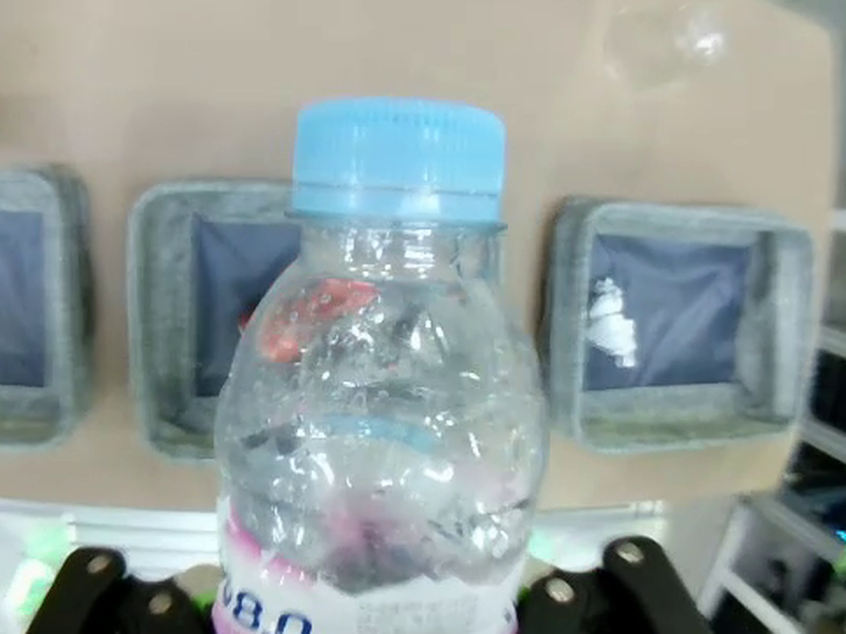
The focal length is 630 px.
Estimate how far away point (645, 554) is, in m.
0.108
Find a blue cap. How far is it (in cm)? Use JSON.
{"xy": [373, 158], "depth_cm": 8.9}
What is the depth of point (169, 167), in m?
0.515
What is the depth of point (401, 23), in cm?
50.5
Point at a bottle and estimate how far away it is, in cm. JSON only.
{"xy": [382, 438], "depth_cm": 8.9}
